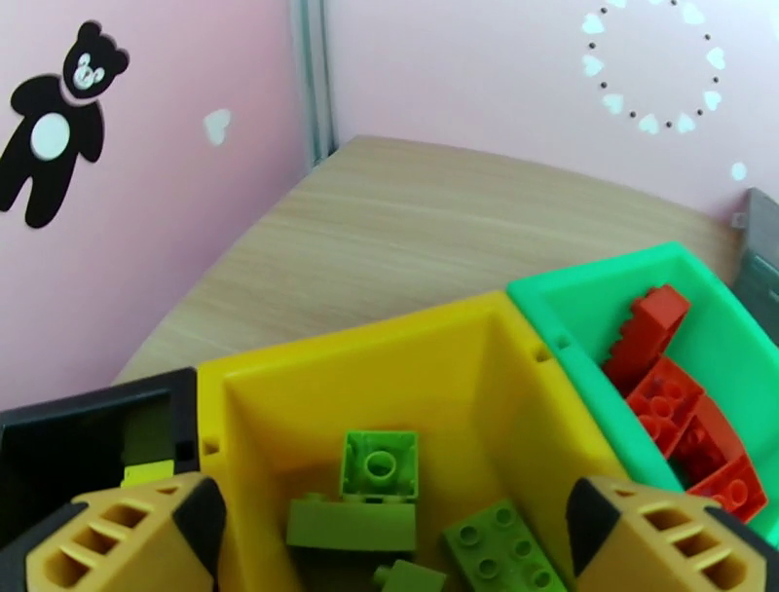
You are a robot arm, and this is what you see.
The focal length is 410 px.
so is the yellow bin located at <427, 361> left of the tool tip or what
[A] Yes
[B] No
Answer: [B]
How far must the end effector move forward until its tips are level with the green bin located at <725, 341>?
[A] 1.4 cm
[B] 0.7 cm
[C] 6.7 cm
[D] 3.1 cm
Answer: [C]
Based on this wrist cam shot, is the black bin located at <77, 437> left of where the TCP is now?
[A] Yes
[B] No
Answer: [A]
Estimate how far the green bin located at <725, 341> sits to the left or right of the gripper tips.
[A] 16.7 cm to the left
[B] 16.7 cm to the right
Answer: [B]
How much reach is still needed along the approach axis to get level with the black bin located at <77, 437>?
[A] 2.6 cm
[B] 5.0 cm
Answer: [A]
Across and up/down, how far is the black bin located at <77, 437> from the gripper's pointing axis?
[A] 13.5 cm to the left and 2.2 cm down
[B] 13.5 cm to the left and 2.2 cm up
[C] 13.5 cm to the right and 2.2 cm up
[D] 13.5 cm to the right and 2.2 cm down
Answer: [A]
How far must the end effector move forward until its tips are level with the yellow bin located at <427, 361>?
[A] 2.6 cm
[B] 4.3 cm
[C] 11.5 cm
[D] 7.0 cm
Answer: [D]
